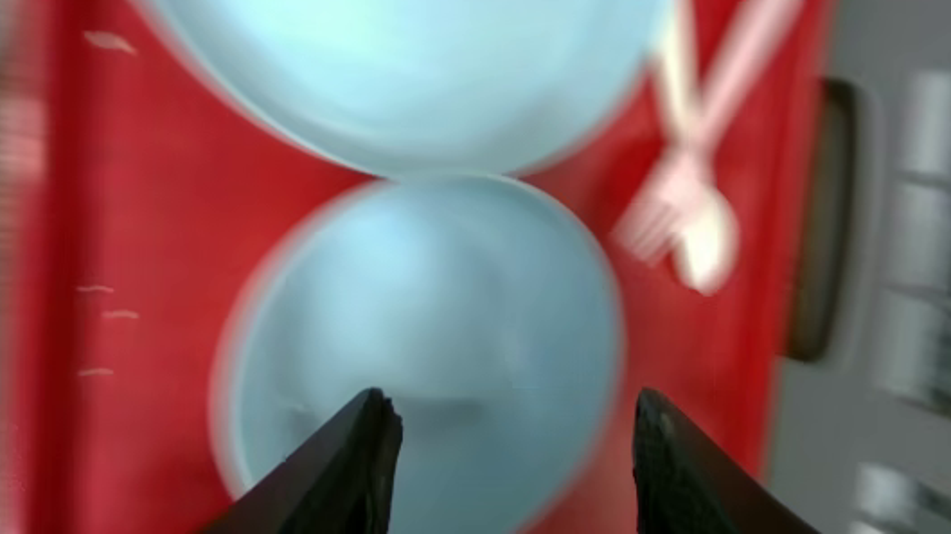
How far does the red tray at column 162, row 191 lie from the point of view of this shot? Tell me briefly. -> Approximately 6.6 inches.
How far does the fork at column 673, row 200 lie from the point of view of this shot? Tell me briefly. -> Approximately 9.3 inches.
Is the fork at column 673, row 200 leftward or rightward of the gripper? Tell me briefly. -> Looks like right.
